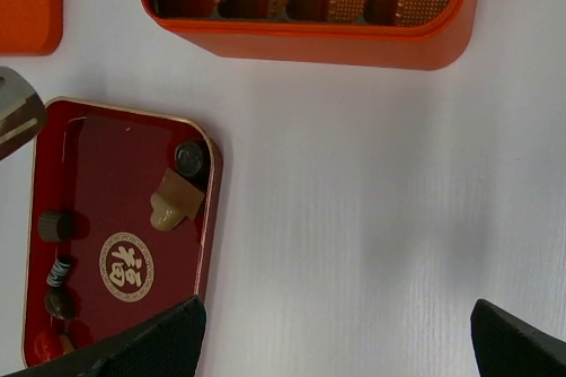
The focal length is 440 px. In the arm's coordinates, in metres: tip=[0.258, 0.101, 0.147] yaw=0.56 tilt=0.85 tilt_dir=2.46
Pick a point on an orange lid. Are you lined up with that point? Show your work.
Orange lid: at (20, 15)
Where the gripper would land if lowered vertically: (414, 267)
Error right in the image ≈ -0.320 m
Error up in the image ≈ 0.191 m
Image right, in the arm's axes = (cos(yaw), sin(yaw)) = (cos(0.56), sin(0.56)) = (0.847, 0.531)
Image up, in the arm's axes = (-sin(yaw), cos(yaw)) = (-0.531, 0.847)
Move = error right × image right + error up × image up = -0.320 × (0.847, 0.531) + 0.191 × (-0.531, 0.847) = (-0.372, -0.008) m
Target = tip + move = (0.258, 0.101) + (-0.372, -0.008) = (-0.114, 0.093) m
Distance to move = √((-0.372)² + (-0.008)²) = 0.372 m
Lined up (within 0.02 m)? 0.372 ≥ 0.02, so no
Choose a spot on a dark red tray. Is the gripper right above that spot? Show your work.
Dark red tray: at (103, 158)
Where the gripper would land if lowered vertically: (414, 267)
Error right in the image ≈ -0.247 m
Error up in the image ≈ 0.075 m
Image right, in the arm's axes = (cos(yaw), sin(yaw)) = (cos(0.56), sin(0.56)) = (0.847, 0.531)
Image up, in the arm's axes = (-sin(yaw), cos(yaw)) = (-0.531, 0.847)
Move = error right × image right + error up × image up = -0.247 × (0.847, 0.531) + 0.075 × (-0.531, 0.847) = (-0.249, -0.068) m
Target = tip + move = (0.258, 0.101) + (-0.249, -0.068) = (0.009, 0.033) m
Distance to move = √((-0.249)² + (-0.068)²) = 0.258 m
Lined up (within 0.02 m)? 0.258 ≥ 0.02, so no
